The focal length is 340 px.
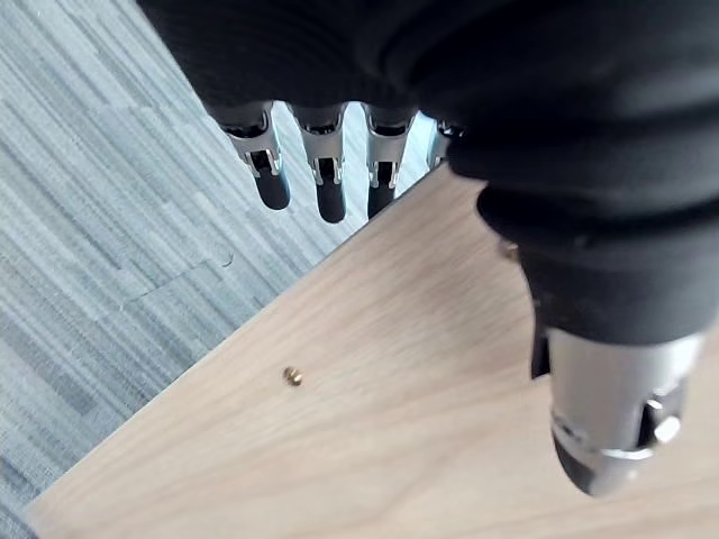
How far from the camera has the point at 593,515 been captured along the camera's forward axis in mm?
85

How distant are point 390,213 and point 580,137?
0.053 metres

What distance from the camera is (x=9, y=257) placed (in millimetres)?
595

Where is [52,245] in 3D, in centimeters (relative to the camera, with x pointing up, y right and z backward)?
(6.5, -61.1, -65.6)

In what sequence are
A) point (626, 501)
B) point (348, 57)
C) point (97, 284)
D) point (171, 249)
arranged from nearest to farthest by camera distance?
point (348, 57), point (626, 501), point (97, 284), point (171, 249)

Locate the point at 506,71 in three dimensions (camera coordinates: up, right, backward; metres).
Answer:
(0.027, 0.018, -0.045)

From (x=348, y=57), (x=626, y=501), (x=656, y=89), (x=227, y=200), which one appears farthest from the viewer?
(x=227, y=200)

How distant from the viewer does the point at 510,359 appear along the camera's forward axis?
0.276 ft

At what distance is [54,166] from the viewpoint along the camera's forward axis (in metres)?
0.735

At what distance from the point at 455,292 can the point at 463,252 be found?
1.1cm

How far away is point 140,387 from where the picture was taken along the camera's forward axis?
2.126ft

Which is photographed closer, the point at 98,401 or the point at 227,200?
the point at 98,401

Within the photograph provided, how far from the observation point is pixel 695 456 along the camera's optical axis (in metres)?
0.073

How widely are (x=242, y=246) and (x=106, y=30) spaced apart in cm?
79.1

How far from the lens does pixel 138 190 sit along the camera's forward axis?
85.4 centimetres

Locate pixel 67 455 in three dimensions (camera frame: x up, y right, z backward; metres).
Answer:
(-0.276, -0.470, -0.528)

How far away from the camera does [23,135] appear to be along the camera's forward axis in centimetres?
71.8

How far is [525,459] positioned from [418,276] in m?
0.055

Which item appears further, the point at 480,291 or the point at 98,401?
the point at 98,401

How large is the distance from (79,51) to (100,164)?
40.3 centimetres

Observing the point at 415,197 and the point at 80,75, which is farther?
the point at 80,75

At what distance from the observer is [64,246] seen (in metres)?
0.672

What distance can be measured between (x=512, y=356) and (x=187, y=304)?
2.790 feet
